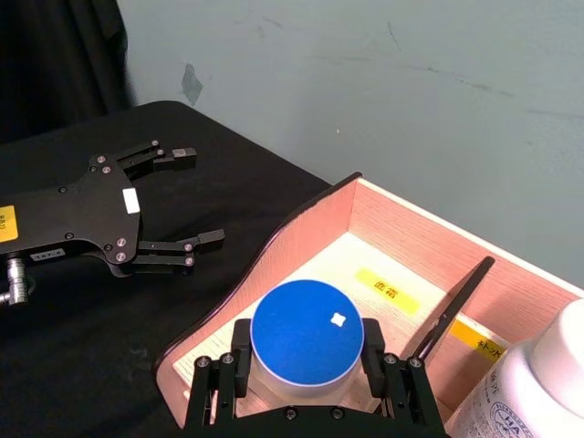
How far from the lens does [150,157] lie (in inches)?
10.76

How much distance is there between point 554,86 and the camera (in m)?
0.28

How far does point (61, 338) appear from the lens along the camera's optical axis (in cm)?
31.4

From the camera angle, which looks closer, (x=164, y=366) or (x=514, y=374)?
(x=514, y=374)

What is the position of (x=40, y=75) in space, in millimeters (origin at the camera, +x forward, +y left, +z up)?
(729, 510, 295)

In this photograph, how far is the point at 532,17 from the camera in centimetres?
27.2

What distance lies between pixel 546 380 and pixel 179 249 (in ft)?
0.67

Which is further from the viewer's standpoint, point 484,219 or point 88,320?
point 484,219

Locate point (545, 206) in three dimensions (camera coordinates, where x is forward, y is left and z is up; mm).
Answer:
(328, -235, 12)

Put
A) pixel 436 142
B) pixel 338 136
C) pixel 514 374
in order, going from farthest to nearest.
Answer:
pixel 338 136
pixel 436 142
pixel 514 374

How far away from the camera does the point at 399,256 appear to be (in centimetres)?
27.8

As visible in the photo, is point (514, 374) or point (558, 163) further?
point (558, 163)

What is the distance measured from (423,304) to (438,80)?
21.9 centimetres

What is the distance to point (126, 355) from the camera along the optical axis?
11.96 inches

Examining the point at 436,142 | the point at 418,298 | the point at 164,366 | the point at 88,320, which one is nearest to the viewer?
the point at 164,366

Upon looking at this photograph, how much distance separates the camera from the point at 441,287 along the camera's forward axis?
262mm

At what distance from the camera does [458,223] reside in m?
0.40

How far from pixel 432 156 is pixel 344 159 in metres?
0.12

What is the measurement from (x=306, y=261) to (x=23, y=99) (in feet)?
2.61

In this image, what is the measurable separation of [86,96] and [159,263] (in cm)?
69.2

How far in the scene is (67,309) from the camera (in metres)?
0.34

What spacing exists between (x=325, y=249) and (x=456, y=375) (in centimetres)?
12.5

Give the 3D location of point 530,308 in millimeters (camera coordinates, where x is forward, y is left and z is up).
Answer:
(219, -148, -55)
